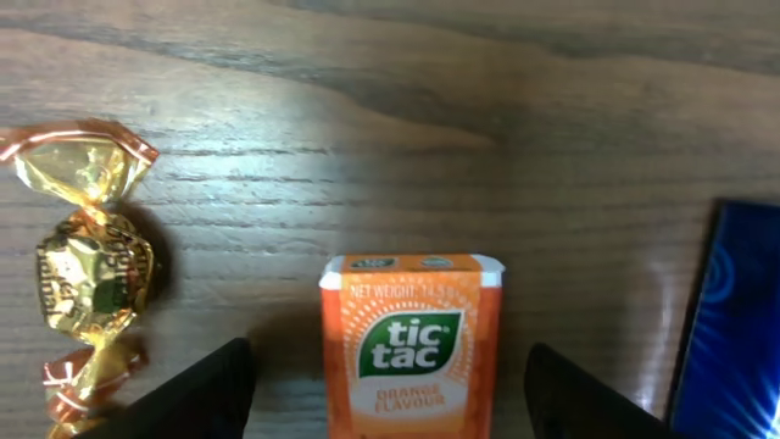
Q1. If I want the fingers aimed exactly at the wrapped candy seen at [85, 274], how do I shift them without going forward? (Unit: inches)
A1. Left by 2.5 inches, up by 1.1 inches

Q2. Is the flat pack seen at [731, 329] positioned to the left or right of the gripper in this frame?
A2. Right

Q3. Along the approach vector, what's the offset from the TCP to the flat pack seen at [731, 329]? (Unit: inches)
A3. Roughly 0.2 inches

